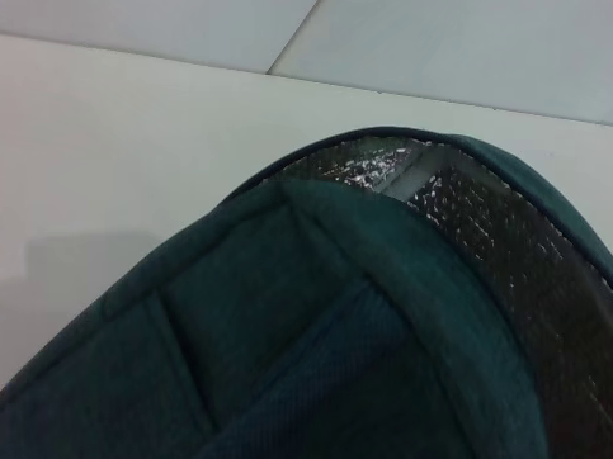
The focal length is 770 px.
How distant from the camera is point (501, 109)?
652 millimetres

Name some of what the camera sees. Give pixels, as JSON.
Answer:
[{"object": "bag", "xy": [344, 386]}]

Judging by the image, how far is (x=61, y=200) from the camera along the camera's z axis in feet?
1.207

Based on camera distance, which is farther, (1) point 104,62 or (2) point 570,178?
(2) point 570,178

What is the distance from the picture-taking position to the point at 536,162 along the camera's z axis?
640 mm

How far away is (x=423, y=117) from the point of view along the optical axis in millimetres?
584

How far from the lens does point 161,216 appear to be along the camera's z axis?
395mm

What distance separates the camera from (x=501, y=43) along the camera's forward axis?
1.817 feet

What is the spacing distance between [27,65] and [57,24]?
2.8 centimetres

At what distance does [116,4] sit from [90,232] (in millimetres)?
128

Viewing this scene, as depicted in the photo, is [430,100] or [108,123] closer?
[108,123]

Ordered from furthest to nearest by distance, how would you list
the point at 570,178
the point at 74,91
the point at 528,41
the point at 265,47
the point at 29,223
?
the point at 570,178 > the point at 528,41 > the point at 265,47 > the point at 74,91 > the point at 29,223

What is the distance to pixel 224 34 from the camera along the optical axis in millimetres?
456

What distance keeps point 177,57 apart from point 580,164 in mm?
390

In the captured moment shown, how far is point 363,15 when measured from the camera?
47.9cm

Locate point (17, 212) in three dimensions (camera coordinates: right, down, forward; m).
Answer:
(-0.129, -0.008, 0.352)

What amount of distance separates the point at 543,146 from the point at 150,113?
373 mm

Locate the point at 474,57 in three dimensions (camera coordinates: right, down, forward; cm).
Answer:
(12.2, -12.5, 56.1)
